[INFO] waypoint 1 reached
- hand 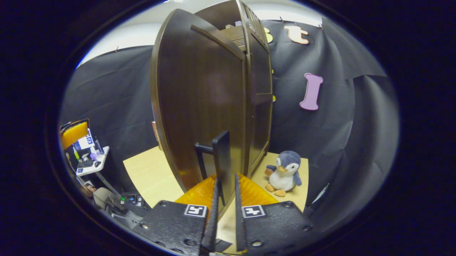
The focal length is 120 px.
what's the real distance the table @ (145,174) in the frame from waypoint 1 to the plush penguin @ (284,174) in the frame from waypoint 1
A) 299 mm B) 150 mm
B

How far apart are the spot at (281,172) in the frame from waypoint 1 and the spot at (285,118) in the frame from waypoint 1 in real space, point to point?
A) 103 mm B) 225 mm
A

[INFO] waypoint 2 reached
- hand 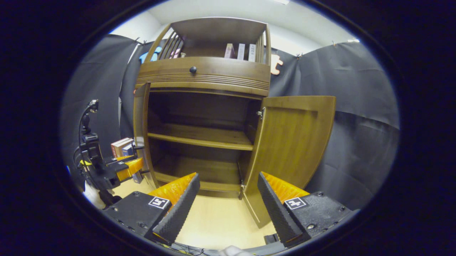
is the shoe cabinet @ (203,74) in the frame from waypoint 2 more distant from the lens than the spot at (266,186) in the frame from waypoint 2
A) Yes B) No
A

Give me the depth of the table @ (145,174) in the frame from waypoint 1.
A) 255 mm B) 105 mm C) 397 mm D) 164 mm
B

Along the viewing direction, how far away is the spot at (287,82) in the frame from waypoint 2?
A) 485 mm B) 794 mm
B

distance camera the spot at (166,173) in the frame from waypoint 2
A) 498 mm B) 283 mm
A

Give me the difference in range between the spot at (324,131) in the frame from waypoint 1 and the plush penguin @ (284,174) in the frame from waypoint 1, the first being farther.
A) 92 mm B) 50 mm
B

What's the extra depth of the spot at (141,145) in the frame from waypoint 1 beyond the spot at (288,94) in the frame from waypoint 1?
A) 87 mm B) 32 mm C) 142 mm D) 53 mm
C

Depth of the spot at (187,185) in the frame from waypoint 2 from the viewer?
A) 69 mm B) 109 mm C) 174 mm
B

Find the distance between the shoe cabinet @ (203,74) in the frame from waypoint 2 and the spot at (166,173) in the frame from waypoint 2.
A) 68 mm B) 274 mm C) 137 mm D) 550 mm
D

